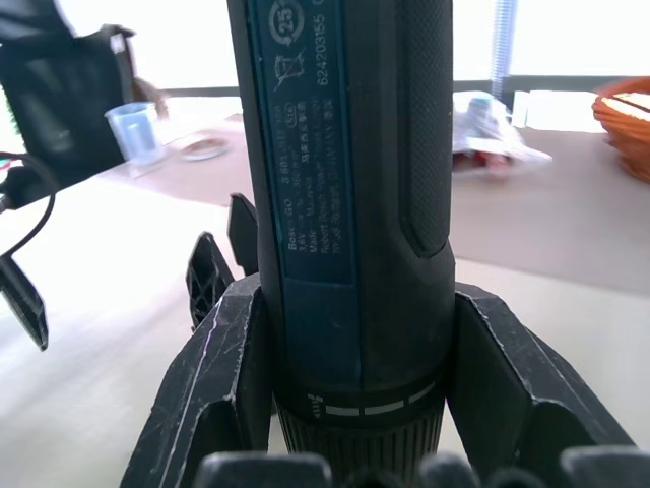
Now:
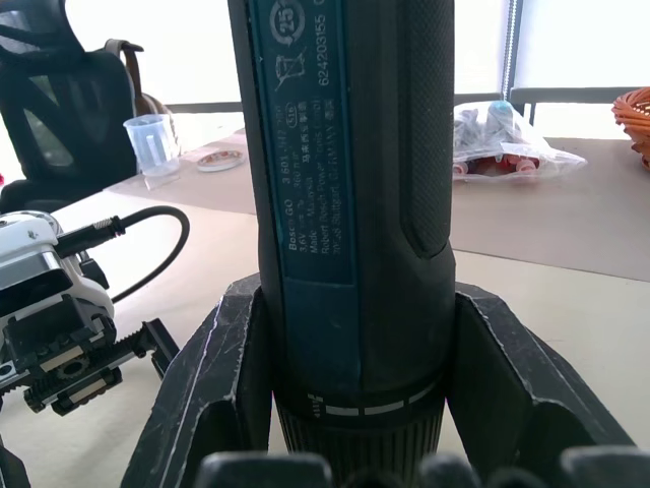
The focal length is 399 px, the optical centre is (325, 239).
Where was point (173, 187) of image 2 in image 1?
[156, 176]
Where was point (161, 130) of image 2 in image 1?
[145, 119]
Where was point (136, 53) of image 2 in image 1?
[129, 38]
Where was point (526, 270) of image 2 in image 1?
[477, 271]
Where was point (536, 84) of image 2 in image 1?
[528, 72]
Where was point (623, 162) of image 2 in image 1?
[601, 158]
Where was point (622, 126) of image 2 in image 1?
[600, 123]
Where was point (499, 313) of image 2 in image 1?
on the gripper
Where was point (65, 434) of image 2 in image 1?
[16, 422]
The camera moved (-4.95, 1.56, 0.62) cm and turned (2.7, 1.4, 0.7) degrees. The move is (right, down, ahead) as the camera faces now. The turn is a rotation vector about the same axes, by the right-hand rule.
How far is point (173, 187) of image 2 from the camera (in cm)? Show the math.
Match in image 1: (156, 176)
Lens distortion: small
Corrected for the turn = (156, 176) rotated by (-2.7, -1.4, -0.7) degrees = (145, 197)
Disparity in x = 145 - 173 = -28 px
Pixels from centre = 145 - 325 = -180 px
Depth = (focal length × move right - pixels from centre × move ahead) / disparity = (399 × (-4.95) - (-180) × 0.62) / (-28) = (-1975.05 - (-111.6)) / (-28) = -1863.45 / (-28) = 66.6 cm
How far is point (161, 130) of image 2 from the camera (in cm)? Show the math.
Match in image 1: (145, 119)
Lens distortion: small
Corrected for the turn = (145, 119) rotated by (-2.7, -1.4, -0.7) degrees = (134, 140)
Disparity in x = 134 - 161 = -27 px
Pixels from centre = 134 - 325 = -191 px
Depth = (focal length × move right - pixels from centre × move ahead) / disparity = (399 × (-4.95) - (-191) × 0.62) / (-27) = (-1975.05 - (-118.42)) / (-27) = -1856.63 / (-27) = 68.8 cm
